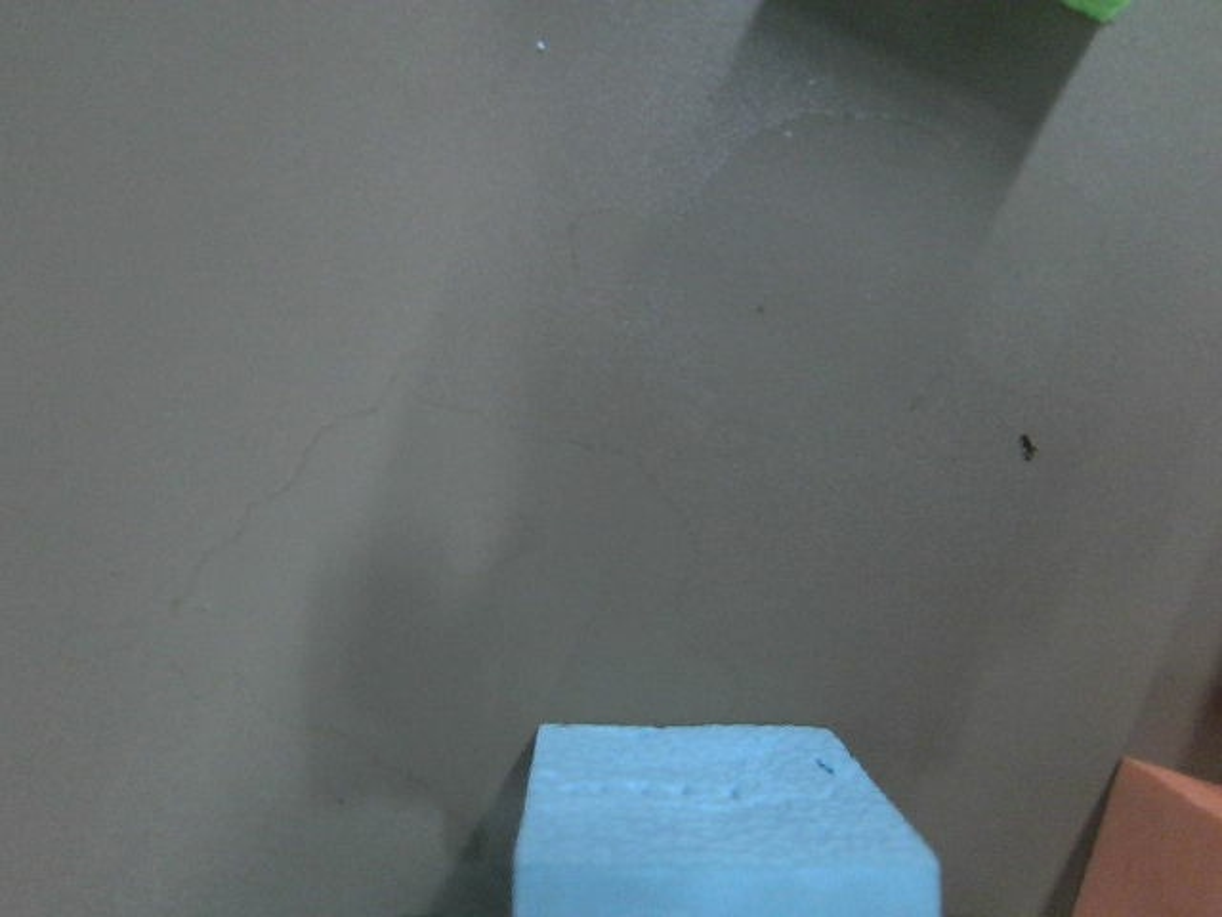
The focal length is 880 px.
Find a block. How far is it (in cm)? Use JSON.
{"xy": [646, 820], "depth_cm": 13.0}
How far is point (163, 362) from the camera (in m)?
0.173
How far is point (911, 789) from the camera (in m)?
0.180
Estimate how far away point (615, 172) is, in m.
0.176
